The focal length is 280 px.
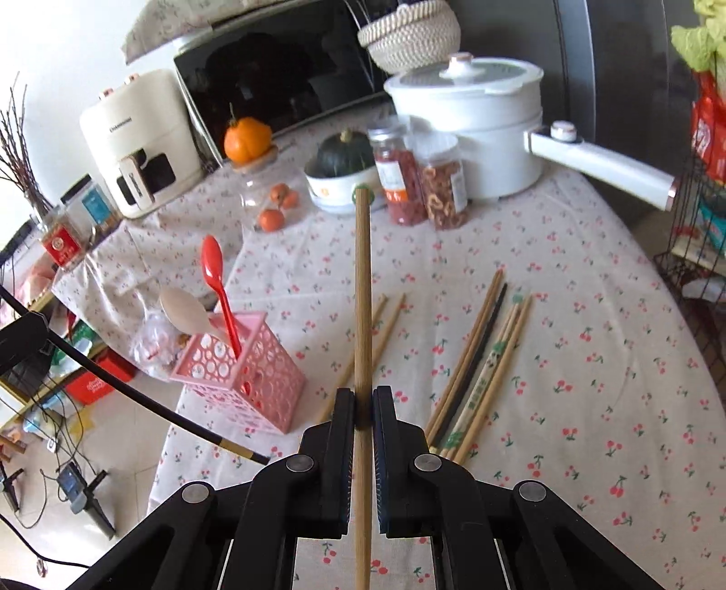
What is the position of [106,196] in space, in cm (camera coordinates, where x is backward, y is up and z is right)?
(-58.7, 25.6, -60.6)

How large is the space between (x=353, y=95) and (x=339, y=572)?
755 millimetres

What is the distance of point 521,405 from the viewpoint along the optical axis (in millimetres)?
261

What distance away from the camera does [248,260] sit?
0.521 metres

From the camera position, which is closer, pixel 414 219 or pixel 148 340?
pixel 414 219

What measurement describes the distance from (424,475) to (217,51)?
0.671 metres

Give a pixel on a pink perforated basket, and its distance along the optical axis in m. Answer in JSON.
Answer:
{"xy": [254, 377], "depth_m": 0.264}

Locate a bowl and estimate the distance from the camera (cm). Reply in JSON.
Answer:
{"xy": [336, 186], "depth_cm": 47.6}

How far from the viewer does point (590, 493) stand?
0.185m

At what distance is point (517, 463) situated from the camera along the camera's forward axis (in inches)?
8.95

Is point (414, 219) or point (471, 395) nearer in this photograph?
point (471, 395)

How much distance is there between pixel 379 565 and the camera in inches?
7.90

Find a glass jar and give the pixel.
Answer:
[268,199]

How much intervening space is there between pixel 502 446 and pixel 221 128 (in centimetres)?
66.0

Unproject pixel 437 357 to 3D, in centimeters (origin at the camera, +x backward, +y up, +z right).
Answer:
(-32.0, -5.1, 7.1)

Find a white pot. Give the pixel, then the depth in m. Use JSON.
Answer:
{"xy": [472, 104], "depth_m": 0.342}

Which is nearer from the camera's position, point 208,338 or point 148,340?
point 208,338

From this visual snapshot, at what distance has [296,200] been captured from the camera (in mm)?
591

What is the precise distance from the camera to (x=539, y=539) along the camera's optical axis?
48 mm

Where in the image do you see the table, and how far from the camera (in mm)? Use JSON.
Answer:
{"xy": [567, 281], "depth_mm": 331}

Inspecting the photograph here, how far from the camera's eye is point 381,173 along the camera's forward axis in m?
0.423

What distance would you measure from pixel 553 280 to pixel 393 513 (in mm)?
351
